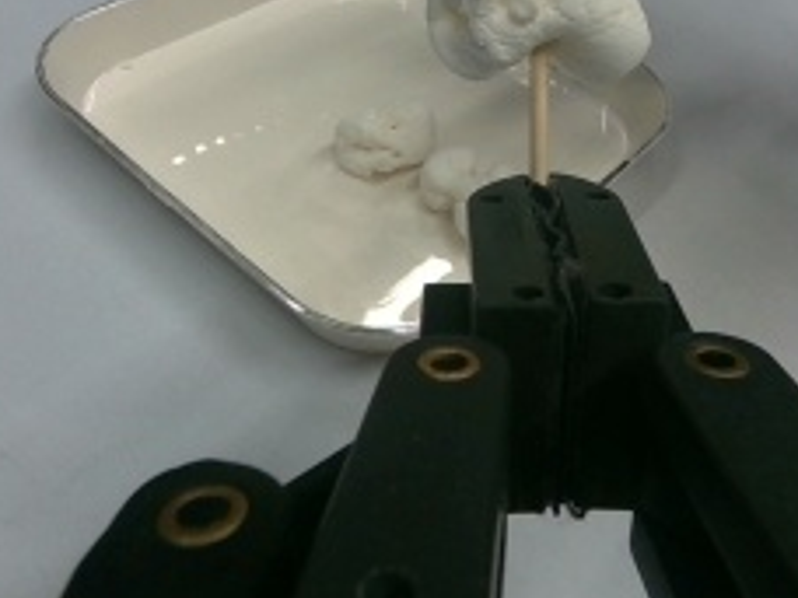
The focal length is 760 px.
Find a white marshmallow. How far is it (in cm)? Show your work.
Pixel: (386, 138)
Edges: (333, 149), (433, 132)
Size in the image = √((433 − 333)² + (149 − 132)²) = 101 px
Actual size ≈ 3.0 cm
Depth = focal length × actual size ÷ size in the image = 760 × 3.0 ÷ 101 = 22.6 cm
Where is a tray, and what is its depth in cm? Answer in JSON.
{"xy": [211, 71], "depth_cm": 24.6}
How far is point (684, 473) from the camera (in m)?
0.067
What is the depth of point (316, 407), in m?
0.175
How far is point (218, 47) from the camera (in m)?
0.255
